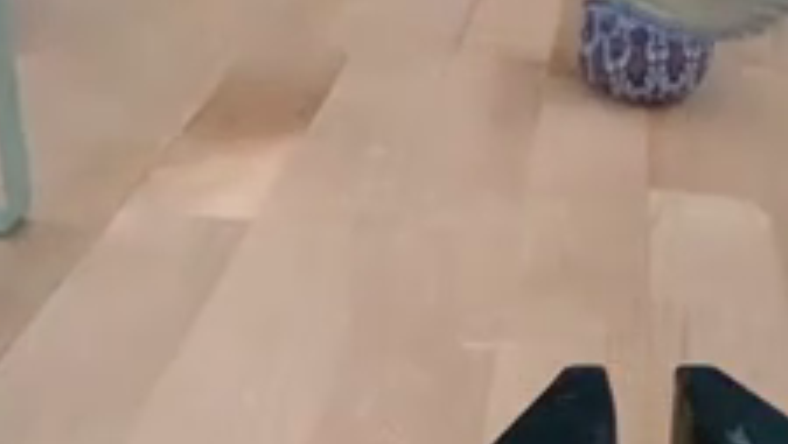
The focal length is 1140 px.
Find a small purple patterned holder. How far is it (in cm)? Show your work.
Location: (646, 61)
Opposite edges: (582, 32), (696, 85)
Size in the image = √((696 - 582)² + (85 - 32)²) = 126 px
Real size ≈ 5.7 cm
Distance from the camera = focal length × real size / size in the image = 1140 × 5.7 / 126 = 51.6 cm
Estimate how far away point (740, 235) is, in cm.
43.2
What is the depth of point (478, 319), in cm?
37.2
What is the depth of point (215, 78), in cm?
51.6
